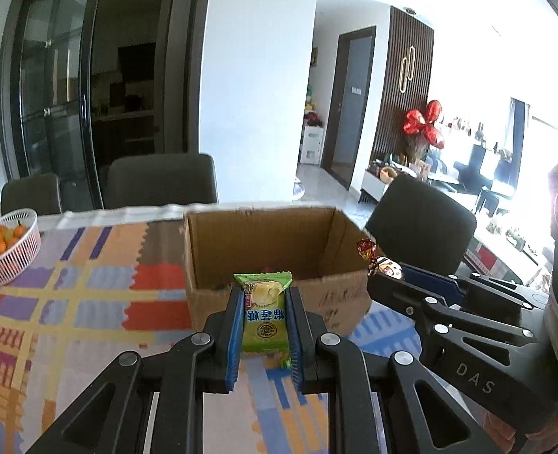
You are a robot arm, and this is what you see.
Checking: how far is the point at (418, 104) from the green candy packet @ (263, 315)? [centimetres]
294cm

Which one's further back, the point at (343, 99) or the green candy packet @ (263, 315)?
the point at (343, 99)

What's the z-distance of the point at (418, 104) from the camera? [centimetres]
214cm

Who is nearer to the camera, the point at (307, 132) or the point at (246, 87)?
the point at (246, 87)

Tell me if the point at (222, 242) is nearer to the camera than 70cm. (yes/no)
yes

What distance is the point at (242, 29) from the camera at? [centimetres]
96cm

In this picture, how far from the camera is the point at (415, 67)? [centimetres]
189cm

